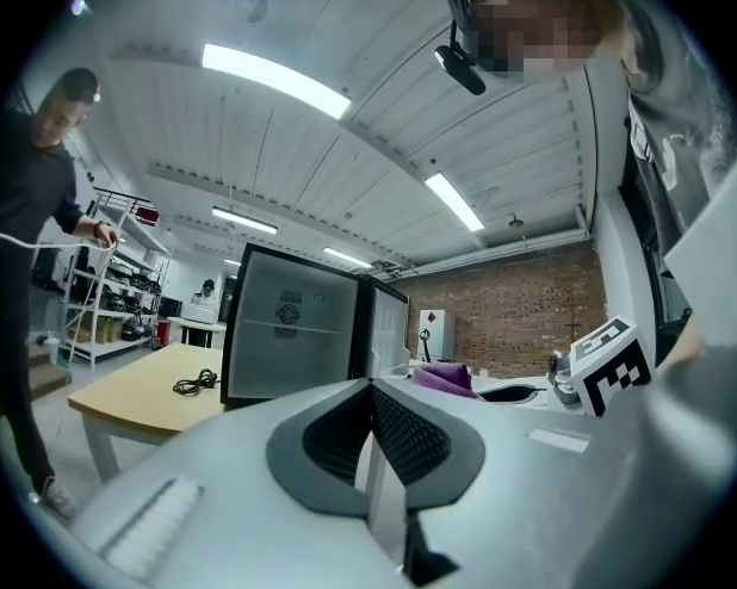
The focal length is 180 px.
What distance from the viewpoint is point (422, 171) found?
1.789m

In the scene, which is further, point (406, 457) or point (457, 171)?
point (457, 171)

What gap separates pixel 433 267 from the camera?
3.803 meters

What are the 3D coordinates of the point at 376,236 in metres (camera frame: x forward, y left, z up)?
(3.460, -0.153, 1.151)

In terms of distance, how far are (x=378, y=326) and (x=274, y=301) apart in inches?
16.72

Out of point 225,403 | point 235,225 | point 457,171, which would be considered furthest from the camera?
point 235,225

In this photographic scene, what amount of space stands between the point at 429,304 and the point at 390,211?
2.182 metres

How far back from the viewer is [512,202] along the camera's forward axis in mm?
1856

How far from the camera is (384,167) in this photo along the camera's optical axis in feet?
5.991

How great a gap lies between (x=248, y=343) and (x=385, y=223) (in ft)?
9.486

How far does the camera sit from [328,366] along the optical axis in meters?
0.699

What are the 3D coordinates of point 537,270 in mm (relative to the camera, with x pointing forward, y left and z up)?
(2301, -2785, 399)

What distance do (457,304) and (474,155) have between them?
2629 mm

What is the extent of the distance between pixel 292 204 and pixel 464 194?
2594mm

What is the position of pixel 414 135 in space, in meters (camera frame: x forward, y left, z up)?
(1.373, -0.443, 1.550)

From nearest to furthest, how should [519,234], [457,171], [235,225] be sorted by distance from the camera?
[457,171], [519,234], [235,225]

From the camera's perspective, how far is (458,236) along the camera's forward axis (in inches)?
118.78

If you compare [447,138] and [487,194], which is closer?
[447,138]

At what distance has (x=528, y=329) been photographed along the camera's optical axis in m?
2.291

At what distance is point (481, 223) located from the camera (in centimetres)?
202.5

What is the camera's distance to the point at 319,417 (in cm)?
6.6

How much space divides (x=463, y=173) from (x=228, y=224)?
4344 mm

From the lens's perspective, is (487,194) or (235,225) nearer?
(487,194)
